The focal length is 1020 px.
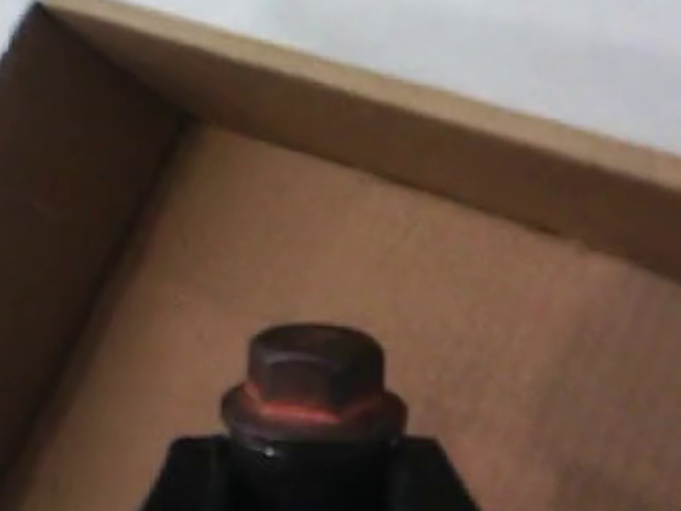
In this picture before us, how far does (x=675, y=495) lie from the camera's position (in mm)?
152

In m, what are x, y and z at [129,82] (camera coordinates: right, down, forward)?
(-0.041, -0.034, 0.197)

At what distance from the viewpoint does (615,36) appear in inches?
6.90

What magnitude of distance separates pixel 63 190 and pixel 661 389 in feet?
0.369

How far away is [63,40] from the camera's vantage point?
181 millimetres

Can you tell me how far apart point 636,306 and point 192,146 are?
0.097 metres

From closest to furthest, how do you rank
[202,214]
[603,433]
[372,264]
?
[603,433], [372,264], [202,214]

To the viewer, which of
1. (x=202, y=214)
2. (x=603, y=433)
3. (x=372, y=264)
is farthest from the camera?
(x=202, y=214)

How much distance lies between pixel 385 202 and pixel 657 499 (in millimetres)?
68

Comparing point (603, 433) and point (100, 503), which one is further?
point (100, 503)

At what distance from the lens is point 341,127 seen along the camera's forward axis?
16.4 cm

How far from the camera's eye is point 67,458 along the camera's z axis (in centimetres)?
20.6

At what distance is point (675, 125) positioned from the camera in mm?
166

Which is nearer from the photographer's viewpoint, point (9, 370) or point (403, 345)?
point (403, 345)

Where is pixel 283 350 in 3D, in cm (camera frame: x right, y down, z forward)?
(-0.6, 1.0, 10.8)

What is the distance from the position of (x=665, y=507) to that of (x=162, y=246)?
108 millimetres

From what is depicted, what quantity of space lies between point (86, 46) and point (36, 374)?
67 millimetres

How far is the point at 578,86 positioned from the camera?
0.578 ft

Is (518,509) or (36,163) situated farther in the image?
(36,163)

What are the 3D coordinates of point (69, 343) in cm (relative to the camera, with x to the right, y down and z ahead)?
(-5.6, 1.8, 21.1)

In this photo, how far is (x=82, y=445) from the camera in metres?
0.205

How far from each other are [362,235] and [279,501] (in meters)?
0.089

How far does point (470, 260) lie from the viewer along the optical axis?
0.177 metres
